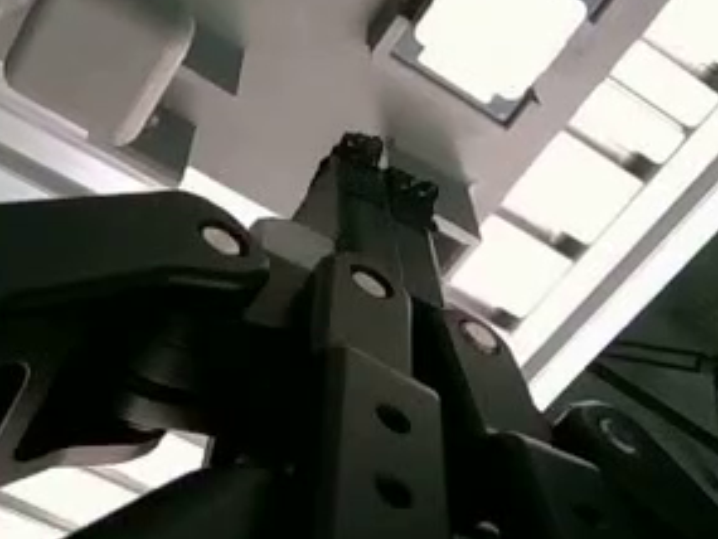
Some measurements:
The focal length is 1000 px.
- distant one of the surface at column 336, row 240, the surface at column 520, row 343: the surface at column 520, row 343
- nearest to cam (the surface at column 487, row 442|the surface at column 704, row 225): the surface at column 487, row 442
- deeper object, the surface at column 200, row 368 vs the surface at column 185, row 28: the surface at column 185, row 28
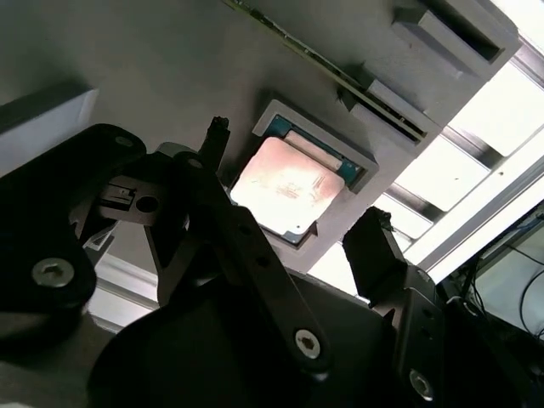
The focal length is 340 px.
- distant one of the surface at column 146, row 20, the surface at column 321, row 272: the surface at column 321, row 272
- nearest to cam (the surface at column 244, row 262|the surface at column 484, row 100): the surface at column 244, row 262
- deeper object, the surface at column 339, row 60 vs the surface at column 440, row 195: the surface at column 440, row 195
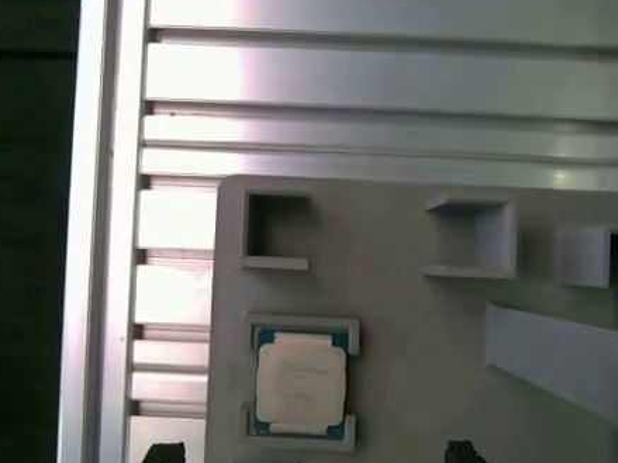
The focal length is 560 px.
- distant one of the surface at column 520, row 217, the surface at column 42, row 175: the surface at column 42, row 175
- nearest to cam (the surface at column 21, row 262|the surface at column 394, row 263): the surface at column 394, row 263
